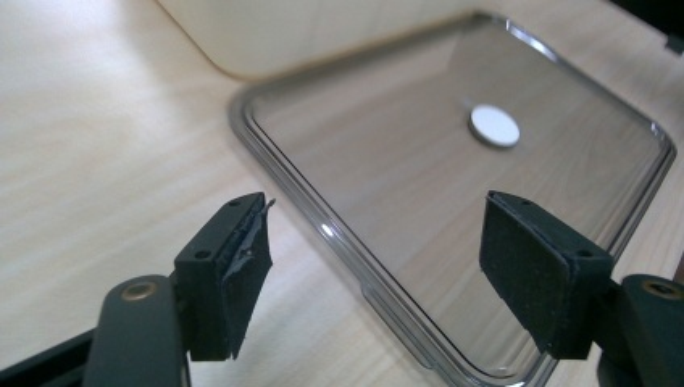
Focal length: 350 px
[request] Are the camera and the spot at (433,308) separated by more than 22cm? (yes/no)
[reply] No
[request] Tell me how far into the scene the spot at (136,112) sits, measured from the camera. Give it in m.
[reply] 0.185
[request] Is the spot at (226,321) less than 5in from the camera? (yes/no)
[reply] Yes
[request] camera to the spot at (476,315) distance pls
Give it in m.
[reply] 0.165
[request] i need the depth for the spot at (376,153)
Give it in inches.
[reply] 8.2
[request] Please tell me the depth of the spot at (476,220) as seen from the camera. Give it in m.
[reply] 0.197
